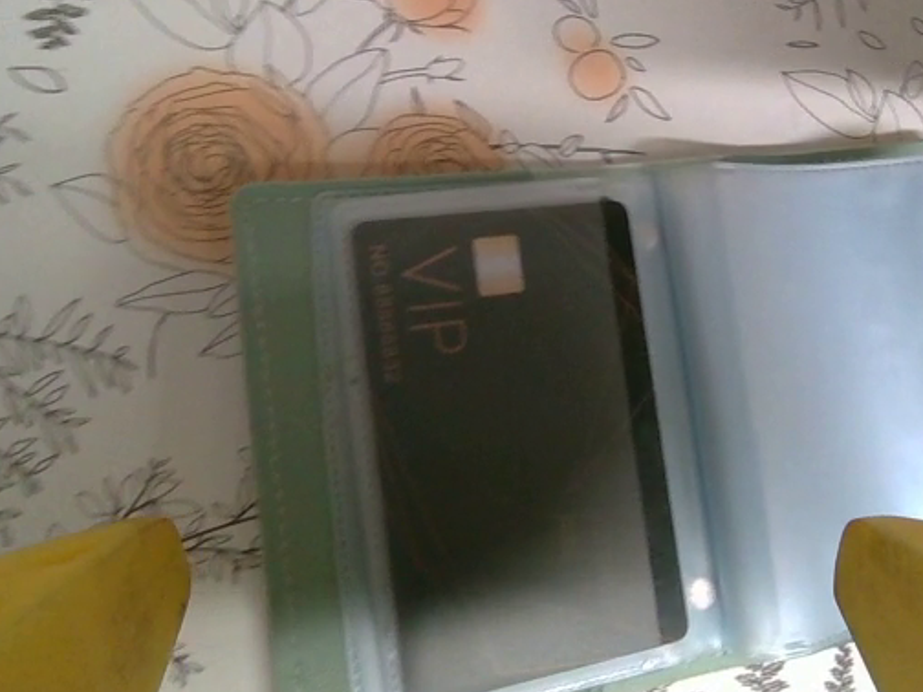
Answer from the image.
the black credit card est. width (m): 0.053
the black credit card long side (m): 0.085
